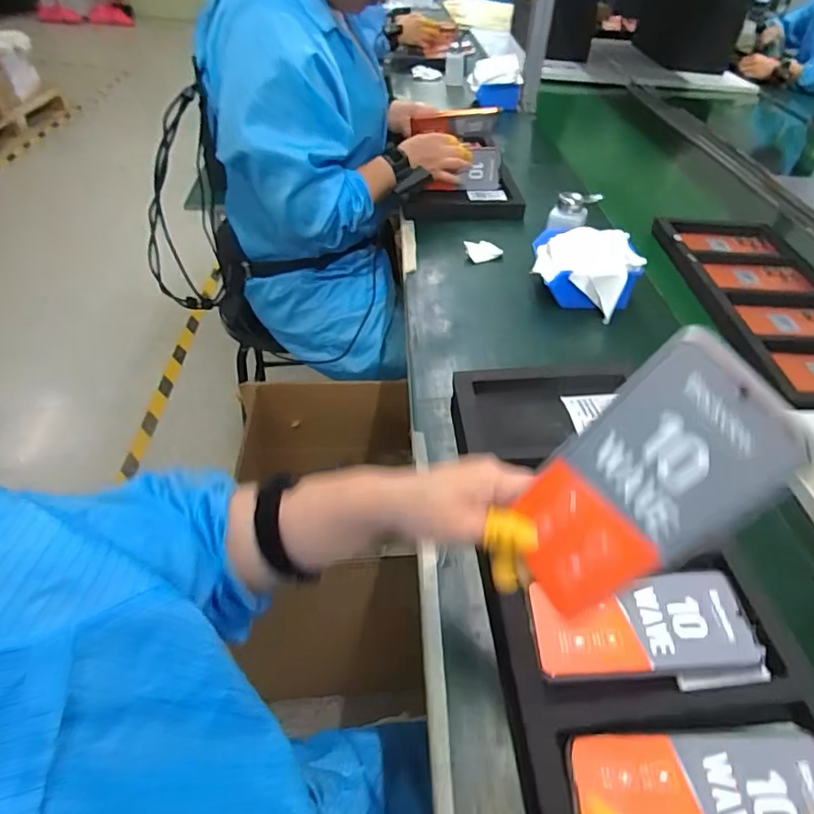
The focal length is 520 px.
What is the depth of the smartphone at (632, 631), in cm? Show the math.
Edge pixels: (534, 636), (748, 618)
Actual size across the line of sight ≈ 16.7 cm
Apparent size = √((748 - 534)² + (636 - 618)²) = 215 px
Depth = focal length · actual size / apparent size = 520 · 16.7 / 215 = 40.4 cm
